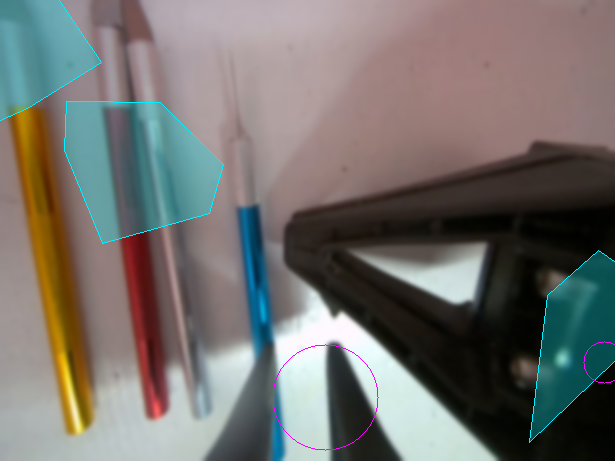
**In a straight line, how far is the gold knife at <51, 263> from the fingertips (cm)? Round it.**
Approx. 8 centimeters

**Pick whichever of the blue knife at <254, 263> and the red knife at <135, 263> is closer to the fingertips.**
The blue knife

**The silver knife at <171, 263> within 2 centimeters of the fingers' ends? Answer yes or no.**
No

